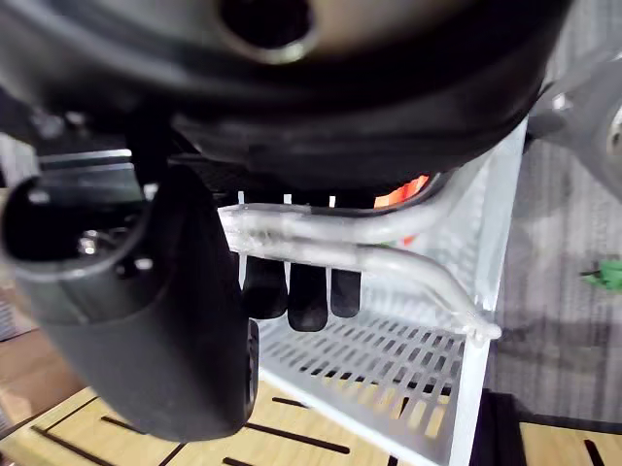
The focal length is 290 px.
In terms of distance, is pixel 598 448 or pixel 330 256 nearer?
pixel 330 256

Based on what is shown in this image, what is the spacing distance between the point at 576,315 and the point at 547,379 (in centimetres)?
14.1

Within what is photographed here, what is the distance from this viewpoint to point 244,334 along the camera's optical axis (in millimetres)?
73

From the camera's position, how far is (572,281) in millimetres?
576

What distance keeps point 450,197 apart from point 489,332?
11.1 cm

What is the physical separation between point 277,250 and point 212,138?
0.044 meters

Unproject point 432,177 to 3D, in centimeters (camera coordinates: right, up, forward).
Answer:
(3.4, 1.7, 8.5)

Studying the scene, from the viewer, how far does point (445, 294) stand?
100mm

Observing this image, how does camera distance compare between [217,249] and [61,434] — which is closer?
[217,249]

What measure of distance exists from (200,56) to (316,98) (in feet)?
0.055

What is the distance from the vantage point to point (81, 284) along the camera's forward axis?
1.59 inches

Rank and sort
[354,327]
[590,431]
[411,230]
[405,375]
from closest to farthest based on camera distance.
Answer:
[411,230], [405,375], [354,327], [590,431]

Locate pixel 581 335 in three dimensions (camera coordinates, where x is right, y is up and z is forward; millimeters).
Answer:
(538, -199, 587)

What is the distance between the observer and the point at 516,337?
643 millimetres

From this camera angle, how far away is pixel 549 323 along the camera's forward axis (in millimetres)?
613

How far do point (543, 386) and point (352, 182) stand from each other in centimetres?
74.3

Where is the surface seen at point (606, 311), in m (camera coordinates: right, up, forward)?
(0.561, -0.143, 0.556)

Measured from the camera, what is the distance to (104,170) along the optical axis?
0.046m

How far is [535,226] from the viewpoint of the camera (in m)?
0.591

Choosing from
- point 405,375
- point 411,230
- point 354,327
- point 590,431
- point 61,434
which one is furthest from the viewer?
point 61,434

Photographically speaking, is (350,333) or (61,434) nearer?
(350,333)

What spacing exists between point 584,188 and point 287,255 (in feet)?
2.230

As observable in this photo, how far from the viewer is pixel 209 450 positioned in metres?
0.521
